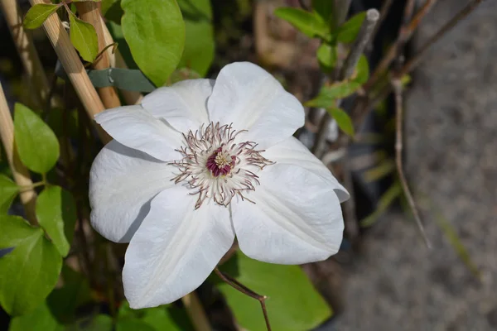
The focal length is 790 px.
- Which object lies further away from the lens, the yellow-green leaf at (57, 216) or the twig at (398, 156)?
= twig
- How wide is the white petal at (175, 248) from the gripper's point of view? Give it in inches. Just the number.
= 1.7
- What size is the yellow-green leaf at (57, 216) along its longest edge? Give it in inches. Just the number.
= 1.6
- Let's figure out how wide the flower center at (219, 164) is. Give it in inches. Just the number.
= 2.2
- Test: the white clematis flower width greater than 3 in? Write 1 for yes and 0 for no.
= 1
